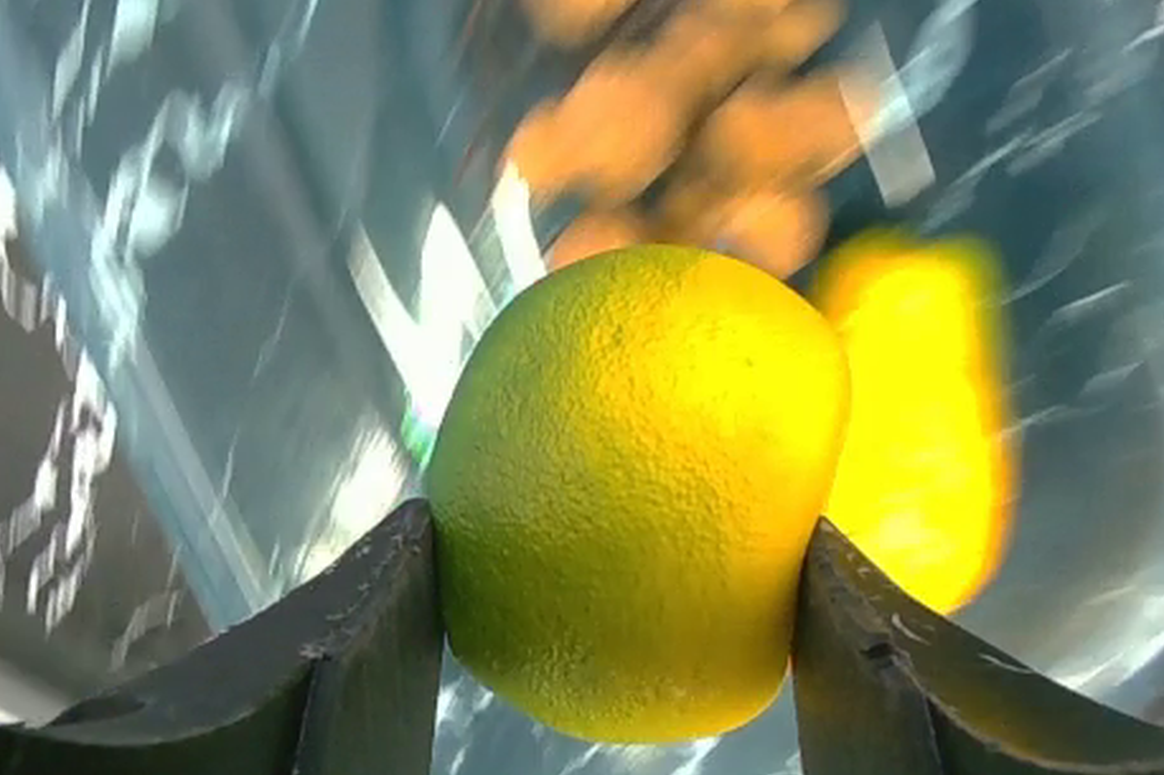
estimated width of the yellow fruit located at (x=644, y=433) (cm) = 5.1
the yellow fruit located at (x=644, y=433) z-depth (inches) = 4.8
